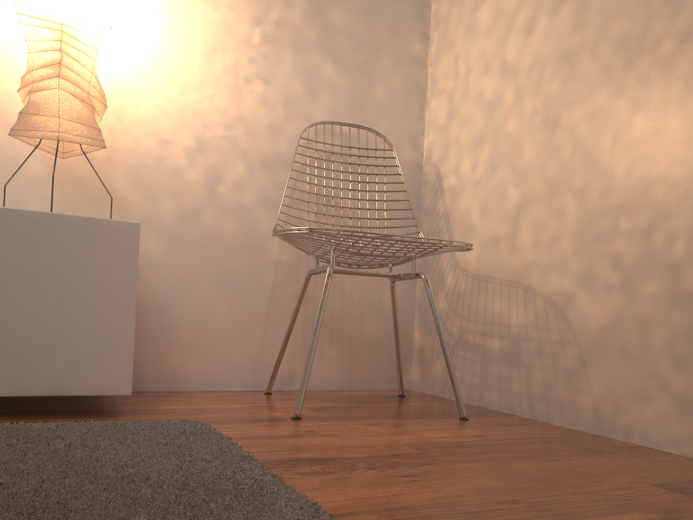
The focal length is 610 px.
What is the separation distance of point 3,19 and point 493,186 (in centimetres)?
145

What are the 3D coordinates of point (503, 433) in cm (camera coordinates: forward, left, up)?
(140, -37, -41)

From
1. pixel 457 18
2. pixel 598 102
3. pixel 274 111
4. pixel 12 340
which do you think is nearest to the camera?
pixel 12 340

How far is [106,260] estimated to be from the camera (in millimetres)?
1341

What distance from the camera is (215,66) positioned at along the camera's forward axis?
1.95 metres

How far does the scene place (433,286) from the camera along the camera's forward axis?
214 centimetres

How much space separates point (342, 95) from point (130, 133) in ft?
2.37

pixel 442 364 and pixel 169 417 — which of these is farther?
pixel 442 364

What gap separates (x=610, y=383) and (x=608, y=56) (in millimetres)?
805

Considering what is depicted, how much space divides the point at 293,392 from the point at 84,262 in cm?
85

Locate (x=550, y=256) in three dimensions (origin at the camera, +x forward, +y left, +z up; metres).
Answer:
(1.66, -0.55, 0.01)

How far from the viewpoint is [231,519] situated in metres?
0.65

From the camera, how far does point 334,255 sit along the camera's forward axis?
5.37ft

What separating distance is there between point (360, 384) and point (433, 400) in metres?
0.29

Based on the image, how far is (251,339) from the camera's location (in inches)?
76.5

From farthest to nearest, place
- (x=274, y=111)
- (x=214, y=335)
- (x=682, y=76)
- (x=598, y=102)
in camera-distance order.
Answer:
1. (x=274, y=111)
2. (x=214, y=335)
3. (x=598, y=102)
4. (x=682, y=76)

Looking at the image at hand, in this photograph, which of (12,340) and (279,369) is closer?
(12,340)

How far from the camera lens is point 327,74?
212 cm

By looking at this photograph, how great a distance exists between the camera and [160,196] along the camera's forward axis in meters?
1.85

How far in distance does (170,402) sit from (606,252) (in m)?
1.18

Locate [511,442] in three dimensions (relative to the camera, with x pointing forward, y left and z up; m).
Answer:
(1.29, -0.36, -0.40)

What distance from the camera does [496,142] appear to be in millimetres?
1912

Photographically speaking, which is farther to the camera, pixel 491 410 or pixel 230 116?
pixel 230 116
